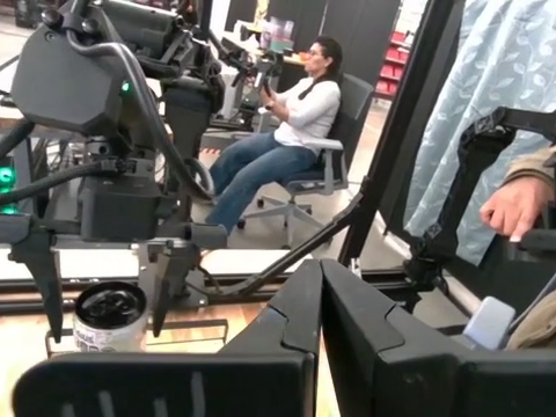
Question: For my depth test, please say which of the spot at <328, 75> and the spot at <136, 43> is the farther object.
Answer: the spot at <328, 75>

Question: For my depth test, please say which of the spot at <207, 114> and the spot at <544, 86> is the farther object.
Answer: the spot at <544, 86>

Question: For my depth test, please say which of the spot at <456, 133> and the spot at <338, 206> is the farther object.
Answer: the spot at <338, 206>

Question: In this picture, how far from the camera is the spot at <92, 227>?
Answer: about 0.28m

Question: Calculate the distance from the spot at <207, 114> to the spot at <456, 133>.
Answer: about 2.04m

